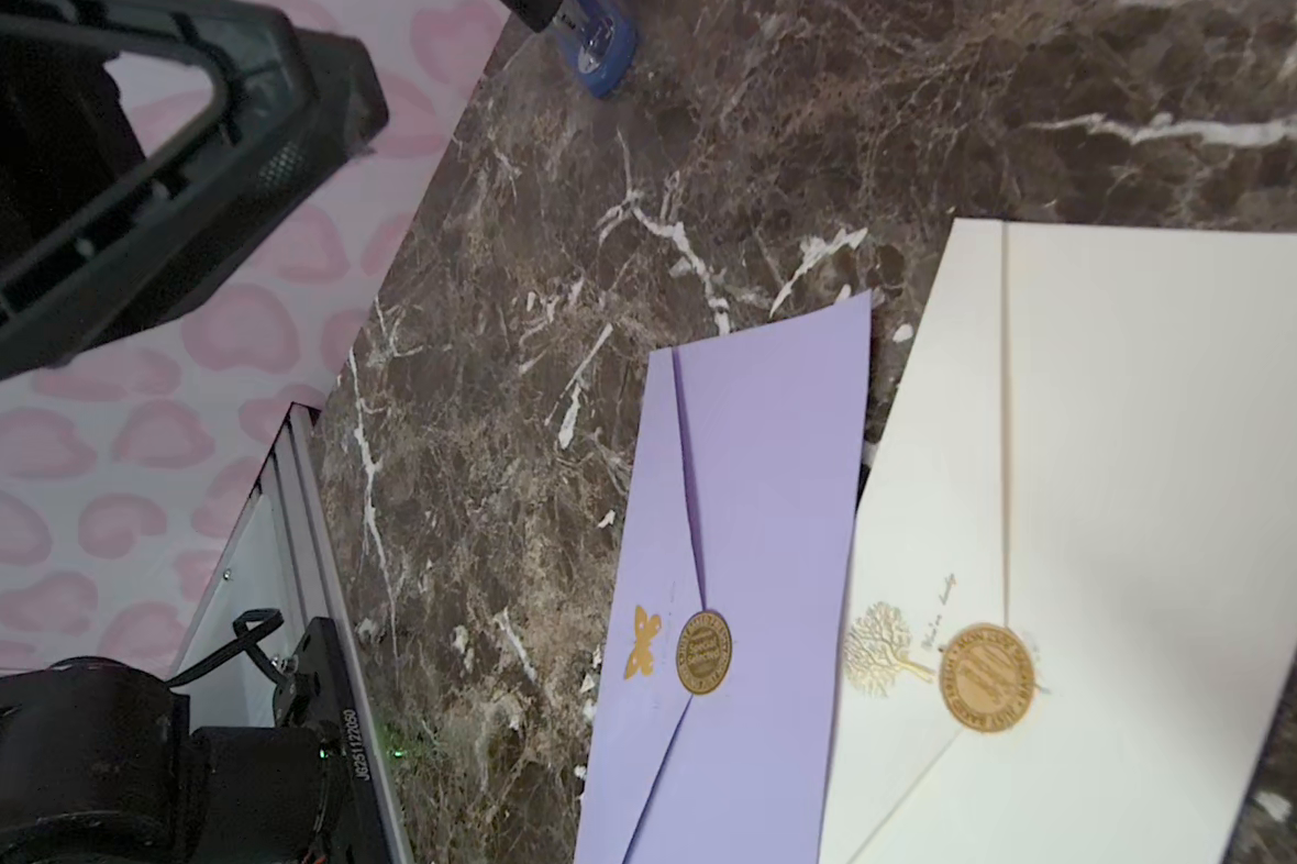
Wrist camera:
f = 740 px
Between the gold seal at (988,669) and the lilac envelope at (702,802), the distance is 10cm.
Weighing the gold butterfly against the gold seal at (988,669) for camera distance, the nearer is the gold seal.
